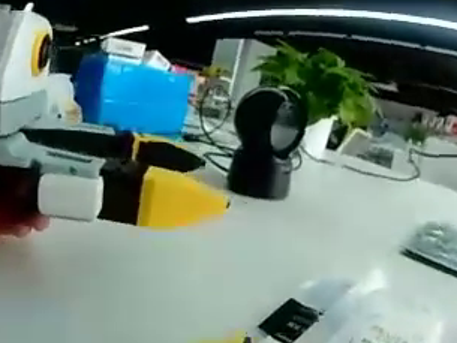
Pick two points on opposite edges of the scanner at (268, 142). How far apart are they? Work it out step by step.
Physical span ≈ 7.7 cm
Opposite edges: (238, 139), (296, 146)
Apparent span = √((296 − 238)² + (146 − 139)²) = 58 px
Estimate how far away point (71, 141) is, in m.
0.179
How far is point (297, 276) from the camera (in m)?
0.221
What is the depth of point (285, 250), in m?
0.260
